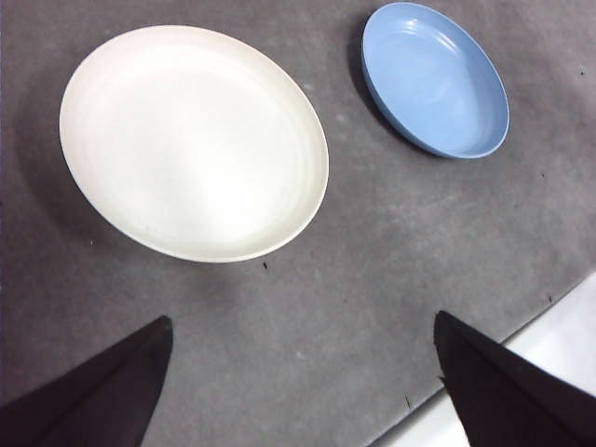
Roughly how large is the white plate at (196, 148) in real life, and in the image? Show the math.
True size ≈ 20.1 cm
Opposite edges: (70, 82), (318, 206)
Apparent size = sqrt((318 - 70)^2 + (206 - 82)^2) = 277 px
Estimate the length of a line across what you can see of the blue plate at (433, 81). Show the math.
True size ≈ 19.9 cm
Opposite edges: (369, 18), (497, 146)
Apparent size = sqrt((497 - 369)^2 + (146 - 18)^2) = 181 px
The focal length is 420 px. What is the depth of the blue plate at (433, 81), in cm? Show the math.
Depth = focal length * true size / apparent size = 420 * 19.9 / 181 = 46.2 cm
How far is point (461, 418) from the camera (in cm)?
10.5
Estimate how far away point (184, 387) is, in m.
0.28
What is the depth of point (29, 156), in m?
0.29
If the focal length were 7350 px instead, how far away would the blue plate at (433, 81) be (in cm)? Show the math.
Depth = focal length * true size / apparent size = 7350 * 19.9 / 181 = 808.1 cm
